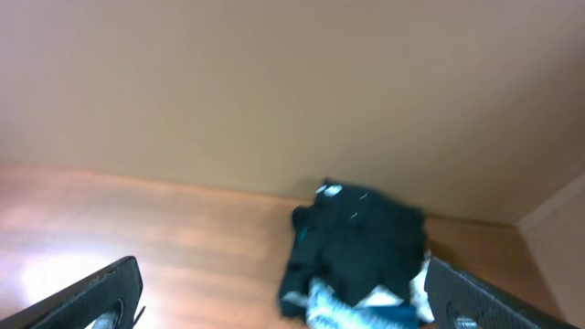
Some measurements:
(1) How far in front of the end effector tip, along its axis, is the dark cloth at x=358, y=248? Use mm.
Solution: 322 millimetres
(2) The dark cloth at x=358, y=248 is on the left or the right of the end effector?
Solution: Right
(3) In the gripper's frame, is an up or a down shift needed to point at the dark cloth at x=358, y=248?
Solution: Down
